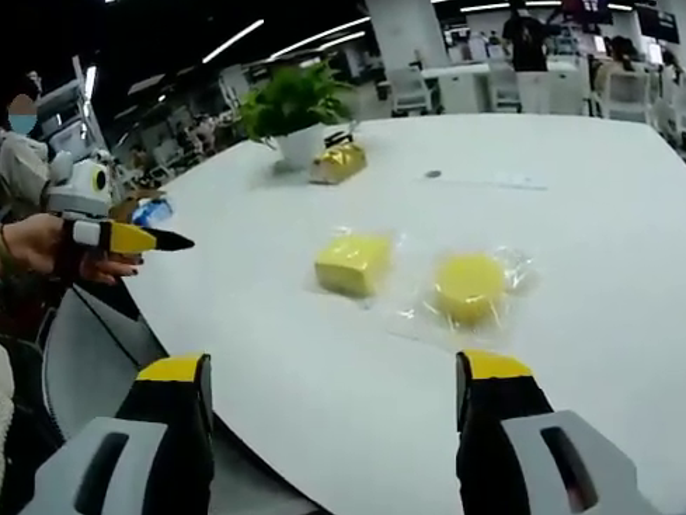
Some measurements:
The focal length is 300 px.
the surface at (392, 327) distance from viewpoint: 33 cm
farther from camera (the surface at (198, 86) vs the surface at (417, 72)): The surface at (198, 86)
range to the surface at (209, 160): 176 cm
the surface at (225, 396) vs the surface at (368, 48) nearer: The surface at (225, 396)
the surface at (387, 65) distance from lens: 460 cm
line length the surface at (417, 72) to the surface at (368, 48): 246 cm
